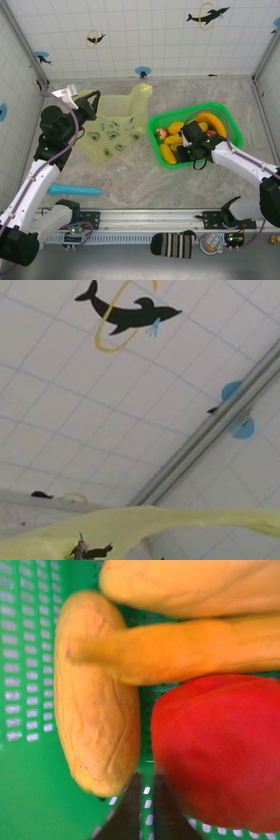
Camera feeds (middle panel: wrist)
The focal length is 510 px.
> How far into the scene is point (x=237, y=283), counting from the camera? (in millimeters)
Roughly 772 millimeters
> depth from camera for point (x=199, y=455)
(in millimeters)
Roughly 984 millimeters
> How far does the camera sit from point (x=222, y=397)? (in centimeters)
Roughly 95.4 centimeters
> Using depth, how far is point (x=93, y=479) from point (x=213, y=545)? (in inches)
Roughly 9.7 inches
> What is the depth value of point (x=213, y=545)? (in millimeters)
Roughly 943 millimeters
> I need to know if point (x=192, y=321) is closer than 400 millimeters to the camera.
No
